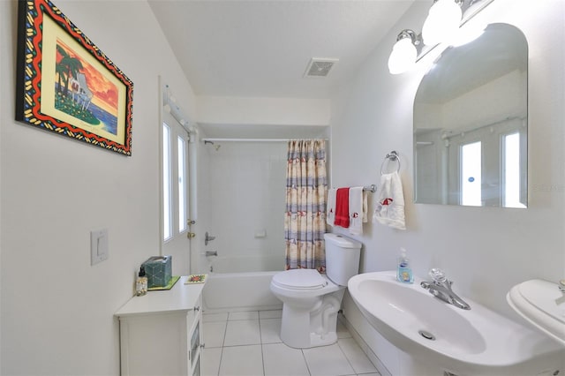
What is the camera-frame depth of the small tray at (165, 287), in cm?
121.4
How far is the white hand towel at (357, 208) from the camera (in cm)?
176.2
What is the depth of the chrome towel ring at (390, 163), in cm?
143.8
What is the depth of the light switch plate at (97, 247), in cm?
83.0
